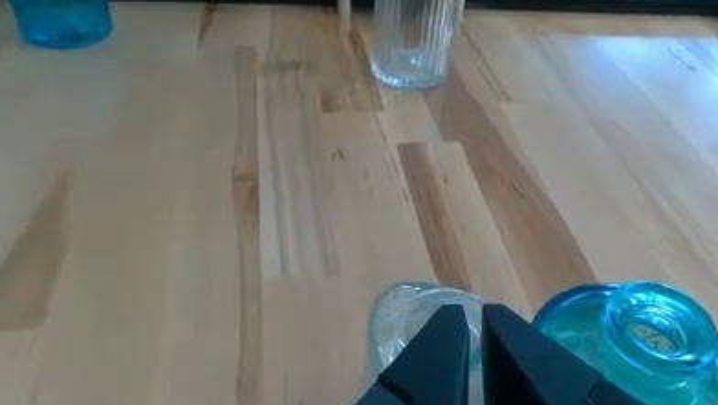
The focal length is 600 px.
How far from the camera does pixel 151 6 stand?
1.751 feet

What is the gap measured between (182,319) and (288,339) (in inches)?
1.95

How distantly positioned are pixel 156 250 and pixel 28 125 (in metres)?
0.15

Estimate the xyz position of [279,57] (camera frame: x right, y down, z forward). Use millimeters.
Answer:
(-60, -112, 477)

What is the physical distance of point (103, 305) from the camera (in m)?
0.28

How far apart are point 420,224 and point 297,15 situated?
0.28 metres

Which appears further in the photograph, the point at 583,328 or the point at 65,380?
the point at 65,380

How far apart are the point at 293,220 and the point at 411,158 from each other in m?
0.09

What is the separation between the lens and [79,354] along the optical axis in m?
0.26

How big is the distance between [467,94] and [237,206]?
8.12 inches

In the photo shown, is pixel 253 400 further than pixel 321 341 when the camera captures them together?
No

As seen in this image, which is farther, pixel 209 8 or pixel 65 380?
pixel 209 8

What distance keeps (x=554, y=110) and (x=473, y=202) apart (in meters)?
0.14

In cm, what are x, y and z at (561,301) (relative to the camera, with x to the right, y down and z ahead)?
(7.0, 3.4, 19.7)

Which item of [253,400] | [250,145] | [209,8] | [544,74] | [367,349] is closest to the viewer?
[253,400]

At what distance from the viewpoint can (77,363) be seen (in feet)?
0.85

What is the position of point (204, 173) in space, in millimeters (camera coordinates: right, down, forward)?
(-90, -17, 363)

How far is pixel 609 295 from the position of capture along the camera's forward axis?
7.24 inches

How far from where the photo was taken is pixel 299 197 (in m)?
0.35

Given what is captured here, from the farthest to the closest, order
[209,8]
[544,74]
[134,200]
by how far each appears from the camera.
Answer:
[209,8], [544,74], [134,200]

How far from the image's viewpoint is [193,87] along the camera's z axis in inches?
17.13

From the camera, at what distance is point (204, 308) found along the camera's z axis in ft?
0.94

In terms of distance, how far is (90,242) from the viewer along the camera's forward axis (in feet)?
1.03
